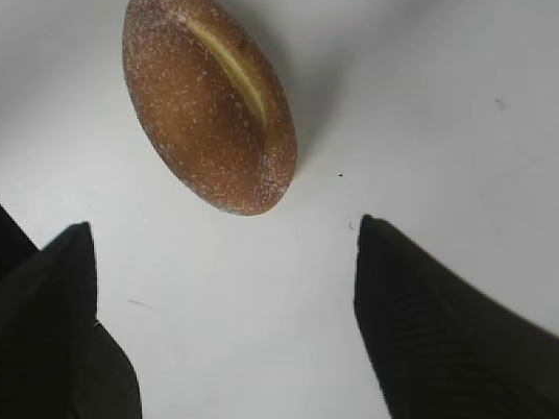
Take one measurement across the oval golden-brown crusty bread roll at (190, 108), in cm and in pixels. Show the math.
Physical span ~ 6.0 cm
Opposite edges: (150, 138), (263, 56)
Span in pixels = sqrt((263 - 150)**2 + (138 - 56)**2) = 140 px
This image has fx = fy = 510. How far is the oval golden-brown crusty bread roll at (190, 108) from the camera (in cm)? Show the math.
Depth = focal length * physical span / span in pixels = 510 * 6.0 / 140 = 21.9 cm
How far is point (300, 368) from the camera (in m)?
0.286
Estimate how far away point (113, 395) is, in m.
0.291
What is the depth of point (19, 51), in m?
0.274
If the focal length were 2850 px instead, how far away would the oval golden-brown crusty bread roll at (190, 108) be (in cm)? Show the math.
Depth = focal length * physical span / span in pixels = 2850 * 6.0 / 140 = 122.1 cm
